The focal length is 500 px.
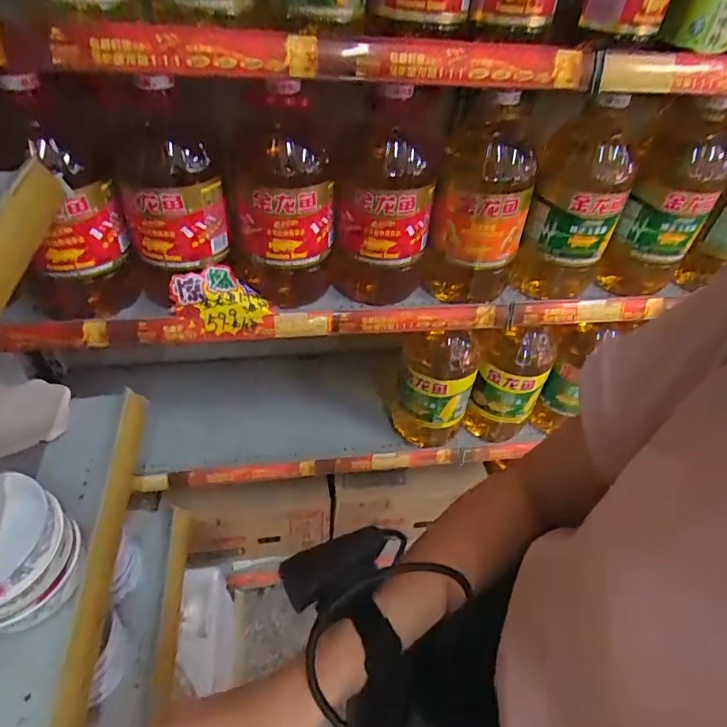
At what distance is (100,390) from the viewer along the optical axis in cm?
108.6

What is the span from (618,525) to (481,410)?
3.052ft

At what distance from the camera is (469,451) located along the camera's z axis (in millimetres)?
1168

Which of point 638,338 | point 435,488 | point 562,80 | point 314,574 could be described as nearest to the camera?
point 638,338

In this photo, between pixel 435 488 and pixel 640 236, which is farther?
pixel 435 488

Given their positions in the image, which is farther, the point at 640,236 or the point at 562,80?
the point at 640,236

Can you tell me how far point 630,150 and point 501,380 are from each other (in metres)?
0.488

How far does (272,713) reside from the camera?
0.279 meters

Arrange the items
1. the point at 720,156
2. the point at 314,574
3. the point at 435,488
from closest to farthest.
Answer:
1. the point at 314,574
2. the point at 720,156
3. the point at 435,488

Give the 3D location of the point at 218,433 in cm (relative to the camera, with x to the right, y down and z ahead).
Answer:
(-34.5, 16.7, 119.4)

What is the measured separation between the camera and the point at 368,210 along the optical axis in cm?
73.0

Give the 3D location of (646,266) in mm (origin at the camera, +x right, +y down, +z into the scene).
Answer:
(496, -171, 879)

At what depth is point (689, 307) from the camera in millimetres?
271

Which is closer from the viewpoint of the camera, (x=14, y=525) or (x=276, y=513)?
(x=14, y=525)

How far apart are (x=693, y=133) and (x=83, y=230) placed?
34.42 inches

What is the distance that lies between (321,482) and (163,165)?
31.40 inches

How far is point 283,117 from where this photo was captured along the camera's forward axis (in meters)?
0.660

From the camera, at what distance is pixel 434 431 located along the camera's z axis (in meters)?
1.179

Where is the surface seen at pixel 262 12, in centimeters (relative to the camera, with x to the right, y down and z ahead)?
(-12.5, -43.5, 62.0)

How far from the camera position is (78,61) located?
0.512 meters

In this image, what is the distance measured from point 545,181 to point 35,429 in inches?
31.31

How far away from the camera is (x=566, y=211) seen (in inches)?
30.70

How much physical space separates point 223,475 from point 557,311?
73.8 centimetres
